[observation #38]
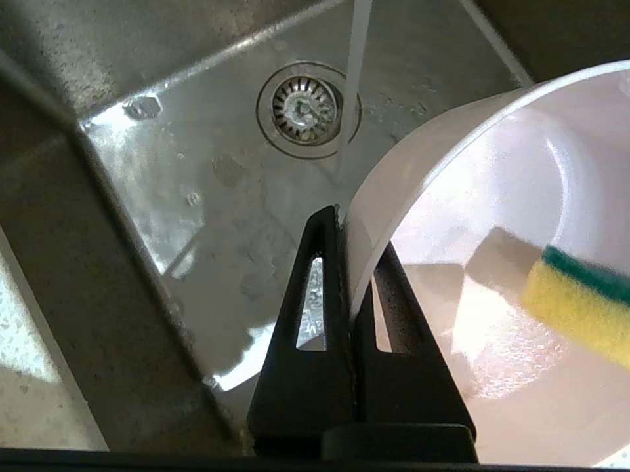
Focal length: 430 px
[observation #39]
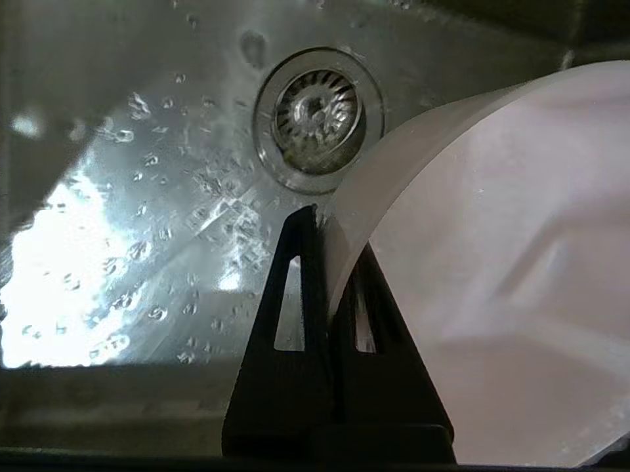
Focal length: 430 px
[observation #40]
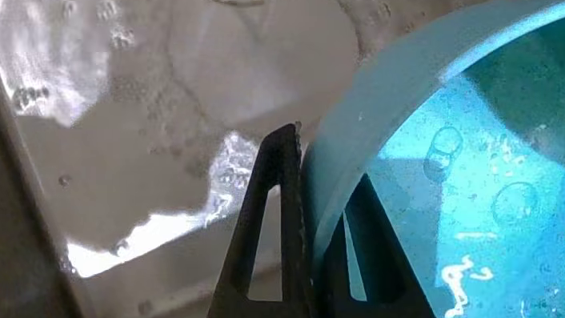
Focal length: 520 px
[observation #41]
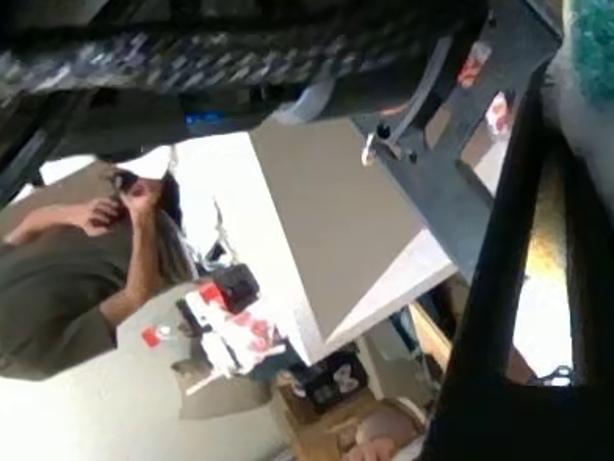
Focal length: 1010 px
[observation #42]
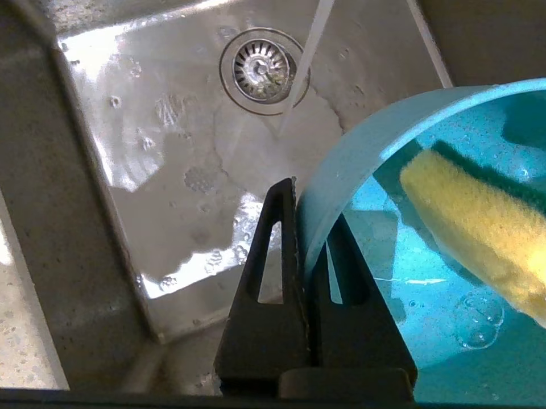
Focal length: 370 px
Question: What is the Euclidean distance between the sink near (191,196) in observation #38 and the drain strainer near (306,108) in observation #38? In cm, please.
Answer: roughly 16.2 cm

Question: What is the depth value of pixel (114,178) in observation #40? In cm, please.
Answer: roughly 41.1 cm

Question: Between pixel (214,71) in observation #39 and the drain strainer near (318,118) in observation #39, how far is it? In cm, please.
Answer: roughly 9.3 cm

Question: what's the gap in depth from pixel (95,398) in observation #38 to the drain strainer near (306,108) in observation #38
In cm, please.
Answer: roughly 25.8 cm

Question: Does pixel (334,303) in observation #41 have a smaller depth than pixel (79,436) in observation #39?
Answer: no

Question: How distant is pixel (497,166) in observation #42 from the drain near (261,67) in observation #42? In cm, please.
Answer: roughly 38.2 cm

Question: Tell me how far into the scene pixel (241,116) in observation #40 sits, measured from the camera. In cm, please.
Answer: roughly 44.2 cm

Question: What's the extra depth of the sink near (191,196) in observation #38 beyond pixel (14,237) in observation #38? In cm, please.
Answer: roughly 21.3 cm

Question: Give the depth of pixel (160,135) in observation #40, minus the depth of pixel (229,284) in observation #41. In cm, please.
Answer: -139.8 cm

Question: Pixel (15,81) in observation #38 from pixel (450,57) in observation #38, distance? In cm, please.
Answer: roughly 45.0 cm

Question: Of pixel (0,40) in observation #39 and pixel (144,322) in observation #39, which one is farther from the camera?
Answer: pixel (144,322) in observation #39

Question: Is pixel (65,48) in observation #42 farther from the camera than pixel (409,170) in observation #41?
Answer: no

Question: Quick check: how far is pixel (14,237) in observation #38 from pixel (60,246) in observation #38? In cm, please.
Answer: roughly 5.1 cm

